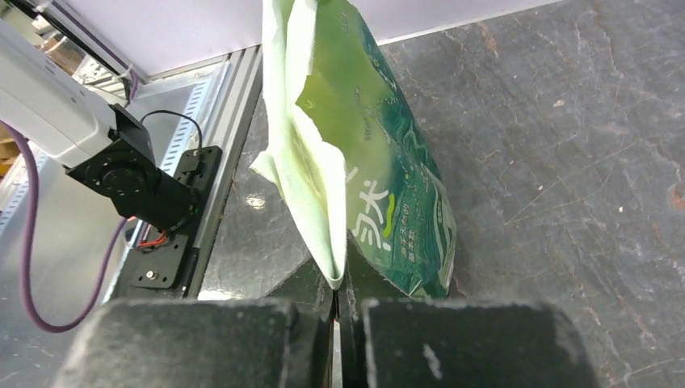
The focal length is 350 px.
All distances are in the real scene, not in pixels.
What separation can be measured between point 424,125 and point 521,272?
181mm

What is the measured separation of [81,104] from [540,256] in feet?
1.338

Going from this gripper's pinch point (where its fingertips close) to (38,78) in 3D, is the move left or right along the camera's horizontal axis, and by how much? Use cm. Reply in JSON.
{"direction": "left", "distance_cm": 23.8}

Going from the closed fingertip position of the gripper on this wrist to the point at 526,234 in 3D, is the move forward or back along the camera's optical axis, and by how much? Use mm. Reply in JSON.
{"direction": "forward", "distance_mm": 138}

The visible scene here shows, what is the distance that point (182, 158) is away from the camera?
50.1 centimetres

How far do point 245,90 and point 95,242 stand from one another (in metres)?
0.313

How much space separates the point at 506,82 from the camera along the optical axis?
1.206ft

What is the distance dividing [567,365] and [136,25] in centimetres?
73.3

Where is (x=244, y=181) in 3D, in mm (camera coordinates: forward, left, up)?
(446, 124, 17)

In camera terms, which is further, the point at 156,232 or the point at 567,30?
the point at 156,232

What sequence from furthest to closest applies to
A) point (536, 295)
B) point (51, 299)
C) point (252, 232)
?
point (51, 299) → point (252, 232) → point (536, 295)

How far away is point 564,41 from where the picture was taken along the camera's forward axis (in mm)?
365

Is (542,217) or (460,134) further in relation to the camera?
(460,134)

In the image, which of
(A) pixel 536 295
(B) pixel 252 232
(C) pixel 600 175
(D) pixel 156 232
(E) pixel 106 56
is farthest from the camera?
(E) pixel 106 56

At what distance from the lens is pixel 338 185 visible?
10.2cm

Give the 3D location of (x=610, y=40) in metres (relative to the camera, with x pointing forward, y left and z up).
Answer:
(0.345, -0.269, 0.154)

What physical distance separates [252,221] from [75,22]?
0.498 m

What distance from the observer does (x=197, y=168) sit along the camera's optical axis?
46.9cm

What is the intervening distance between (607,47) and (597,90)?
0.185 feet

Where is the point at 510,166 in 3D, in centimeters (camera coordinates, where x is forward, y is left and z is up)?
(32.1, -15.6, 2.6)

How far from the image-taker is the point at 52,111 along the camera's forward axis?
0.288 meters

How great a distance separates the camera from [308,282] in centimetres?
8.9

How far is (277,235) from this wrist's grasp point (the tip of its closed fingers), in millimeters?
247

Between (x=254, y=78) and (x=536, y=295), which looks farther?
(x=254, y=78)

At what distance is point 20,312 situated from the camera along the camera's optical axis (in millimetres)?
488

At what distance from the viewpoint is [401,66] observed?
17.25 inches

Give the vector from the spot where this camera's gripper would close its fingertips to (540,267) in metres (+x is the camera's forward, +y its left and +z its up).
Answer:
(0.122, -0.159, -0.040)
